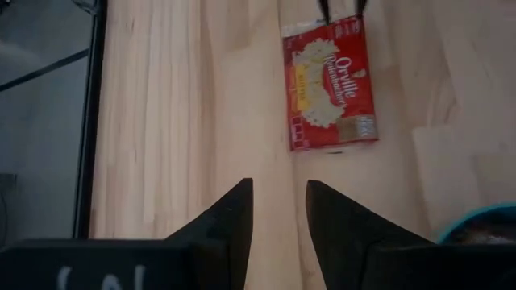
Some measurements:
What's the actual width across the lone bag in cm? Answer in a sentence. In reality, the lone bag is 10.0 cm wide.
